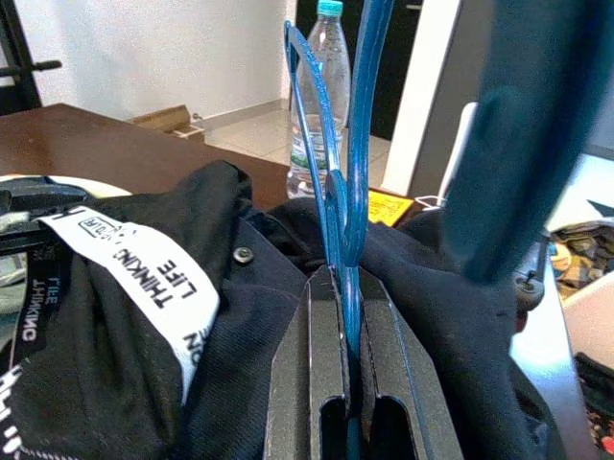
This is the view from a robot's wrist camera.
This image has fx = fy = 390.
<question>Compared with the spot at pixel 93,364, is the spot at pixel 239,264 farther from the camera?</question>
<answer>Yes</answer>
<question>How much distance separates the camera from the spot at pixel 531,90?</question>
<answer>Approximately 7.1 cm</answer>
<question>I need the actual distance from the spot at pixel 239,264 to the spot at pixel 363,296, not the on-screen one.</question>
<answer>Approximately 13.8 cm</answer>
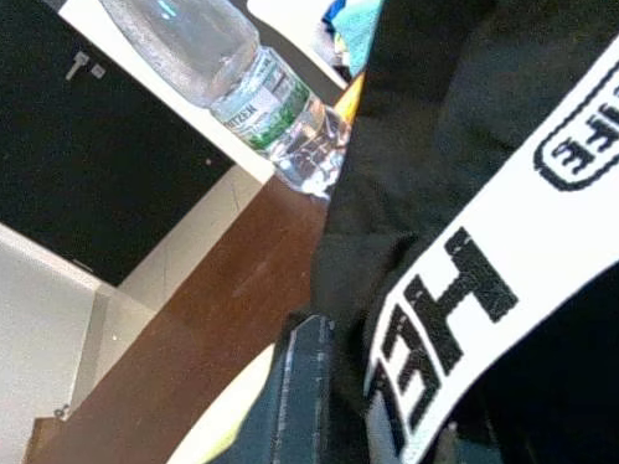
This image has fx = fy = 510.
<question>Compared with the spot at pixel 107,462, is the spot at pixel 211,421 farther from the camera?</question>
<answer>No</answer>
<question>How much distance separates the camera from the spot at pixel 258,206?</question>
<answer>Approximately 58.6 cm</answer>
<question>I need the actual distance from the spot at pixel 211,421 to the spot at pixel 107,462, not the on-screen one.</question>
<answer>Approximately 31.6 cm</answer>
